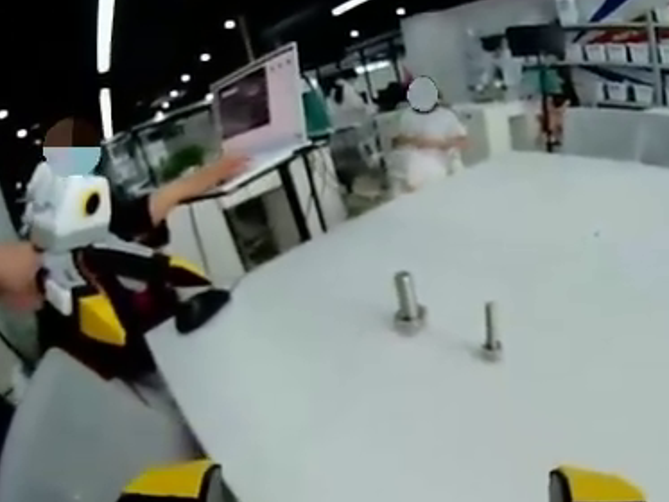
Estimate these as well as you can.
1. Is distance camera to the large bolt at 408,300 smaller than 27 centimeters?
nope
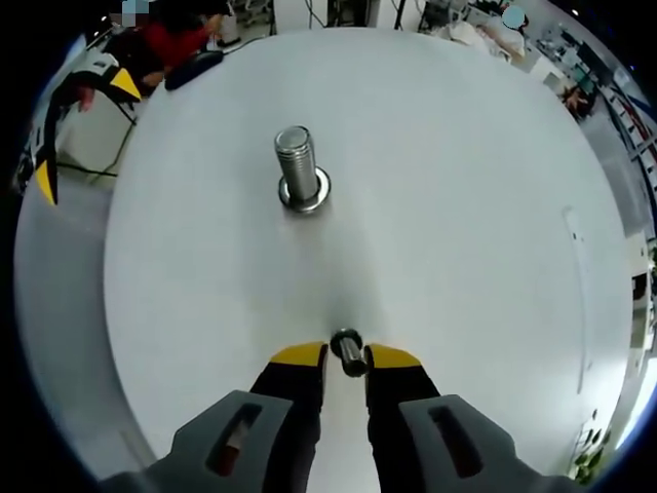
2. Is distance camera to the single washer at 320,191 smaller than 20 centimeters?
yep
